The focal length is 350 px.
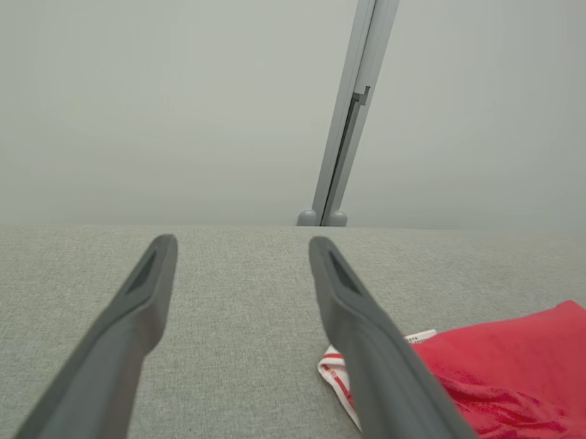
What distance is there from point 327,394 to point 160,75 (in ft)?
1.84

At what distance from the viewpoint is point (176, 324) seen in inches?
10.28

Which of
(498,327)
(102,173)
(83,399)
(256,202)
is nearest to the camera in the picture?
(83,399)

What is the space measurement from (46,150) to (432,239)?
0.66 meters

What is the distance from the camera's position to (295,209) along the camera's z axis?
0.77 meters

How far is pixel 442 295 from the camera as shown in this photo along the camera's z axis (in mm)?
352

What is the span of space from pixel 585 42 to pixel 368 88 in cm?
44.8

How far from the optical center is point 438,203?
845mm

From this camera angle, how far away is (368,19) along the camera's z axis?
2.012ft

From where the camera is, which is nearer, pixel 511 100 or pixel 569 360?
pixel 569 360

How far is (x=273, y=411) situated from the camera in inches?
8.43

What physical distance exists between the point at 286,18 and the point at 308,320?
1.685 ft

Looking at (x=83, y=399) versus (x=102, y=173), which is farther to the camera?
(x=102, y=173)

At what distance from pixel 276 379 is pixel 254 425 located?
0.04 meters

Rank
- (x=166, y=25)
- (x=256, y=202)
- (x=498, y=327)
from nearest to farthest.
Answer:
(x=498, y=327) < (x=166, y=25) < (x=256, y=202)

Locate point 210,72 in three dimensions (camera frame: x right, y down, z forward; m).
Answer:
(-0.143, -0.259, 0.593)

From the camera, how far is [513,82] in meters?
0.73

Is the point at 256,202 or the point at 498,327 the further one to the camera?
the point at 256,202

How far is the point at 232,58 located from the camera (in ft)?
1.94

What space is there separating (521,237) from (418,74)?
35.3cm

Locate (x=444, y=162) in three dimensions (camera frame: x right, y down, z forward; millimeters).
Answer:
(326, -125, 790)

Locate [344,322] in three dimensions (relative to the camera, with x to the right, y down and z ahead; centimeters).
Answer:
(1.1, 2.3, 8.0)

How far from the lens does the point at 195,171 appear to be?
0.67 m
